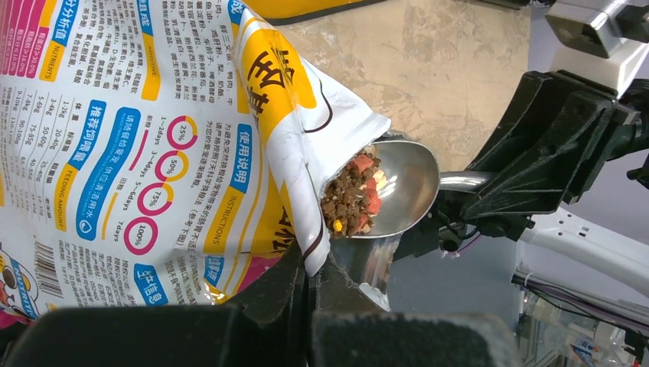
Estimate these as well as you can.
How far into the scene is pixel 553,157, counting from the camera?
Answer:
I'd estimate 253 mm.
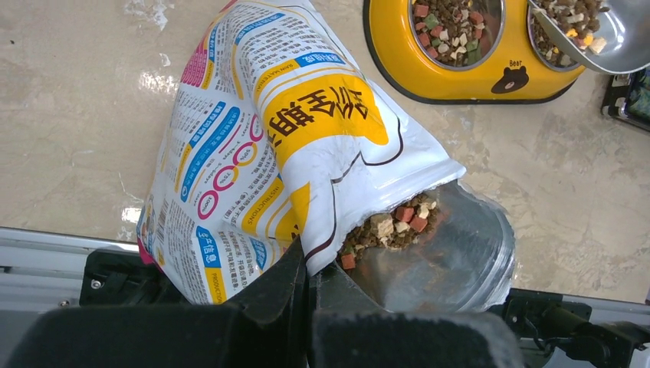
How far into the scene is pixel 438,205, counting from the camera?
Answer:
I'd estimate 194 mm.
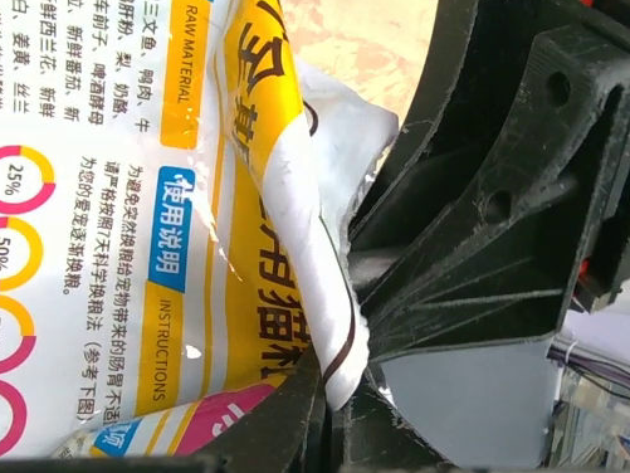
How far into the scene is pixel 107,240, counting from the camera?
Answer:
I'd estimate 162 mm.
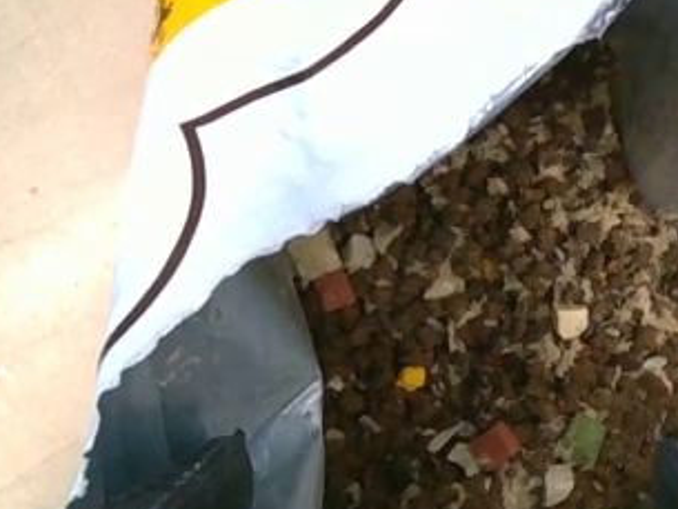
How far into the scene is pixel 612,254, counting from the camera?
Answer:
I'd estimate 296 mm.
